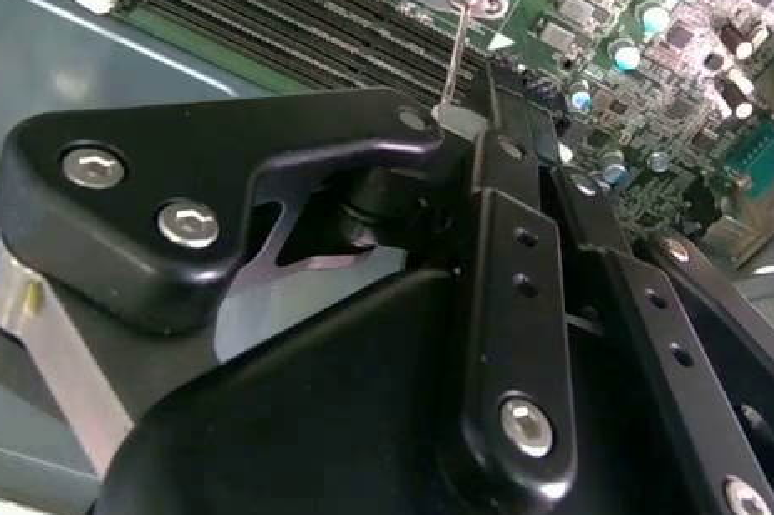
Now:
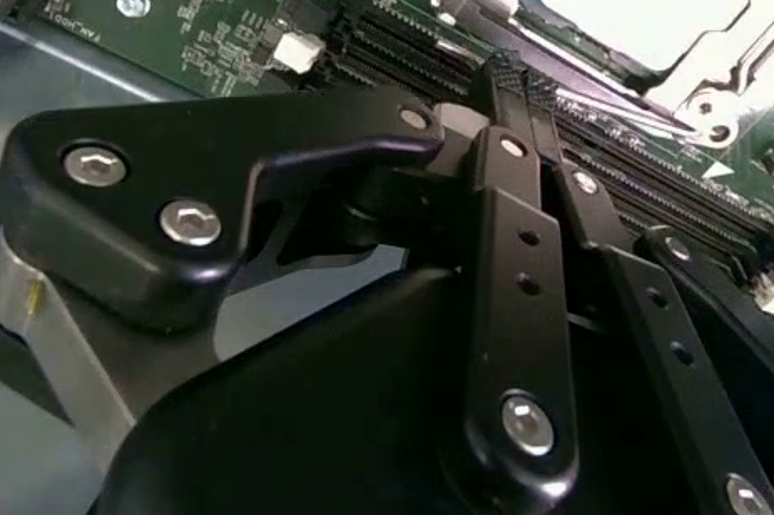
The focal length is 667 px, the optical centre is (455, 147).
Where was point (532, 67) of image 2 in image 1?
out of view
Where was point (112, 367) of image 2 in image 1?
on the gripper
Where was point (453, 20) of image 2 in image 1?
out of view
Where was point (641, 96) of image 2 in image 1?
out of view
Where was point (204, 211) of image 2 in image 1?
on the gripper
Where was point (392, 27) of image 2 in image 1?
out of view
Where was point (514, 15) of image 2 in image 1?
out of view
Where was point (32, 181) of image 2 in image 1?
on the gripper
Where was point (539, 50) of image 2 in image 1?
out of view
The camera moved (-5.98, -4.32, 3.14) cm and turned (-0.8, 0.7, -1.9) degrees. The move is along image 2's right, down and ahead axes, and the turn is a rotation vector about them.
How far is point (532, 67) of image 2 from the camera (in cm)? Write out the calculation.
In image 1: out of view, so can't triangulate
Estimated depth ≈ 16.4 cm
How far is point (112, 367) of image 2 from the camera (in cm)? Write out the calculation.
In image 1: it moves with the camera, so can't triangulate
Estimated depth ≈ 6.5 cm
